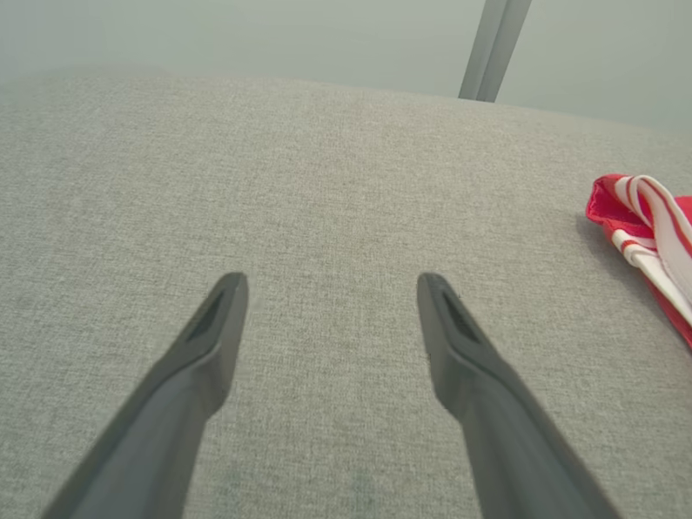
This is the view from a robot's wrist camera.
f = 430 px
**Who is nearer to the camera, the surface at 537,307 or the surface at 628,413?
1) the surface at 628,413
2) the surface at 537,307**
1)

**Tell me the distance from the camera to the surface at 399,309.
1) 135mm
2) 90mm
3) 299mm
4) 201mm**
4)

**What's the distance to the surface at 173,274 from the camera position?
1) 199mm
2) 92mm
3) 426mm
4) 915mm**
1)

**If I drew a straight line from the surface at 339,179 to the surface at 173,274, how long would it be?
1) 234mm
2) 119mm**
2)

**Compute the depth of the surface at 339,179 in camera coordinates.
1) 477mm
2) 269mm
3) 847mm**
2)

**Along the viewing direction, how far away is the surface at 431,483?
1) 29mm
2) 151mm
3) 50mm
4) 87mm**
2)

